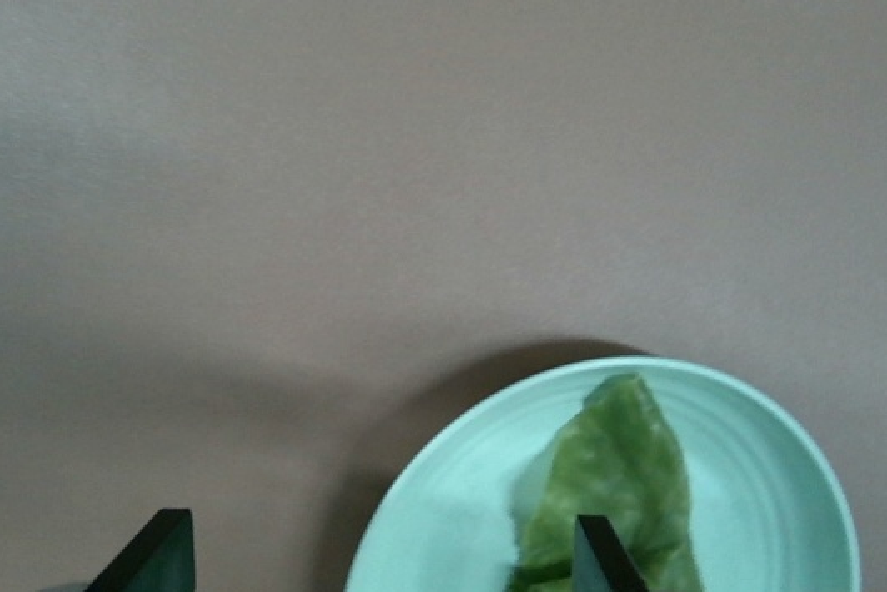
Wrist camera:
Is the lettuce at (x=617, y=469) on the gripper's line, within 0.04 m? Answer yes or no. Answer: no
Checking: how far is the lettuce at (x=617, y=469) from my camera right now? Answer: Roughly 0.233 m.
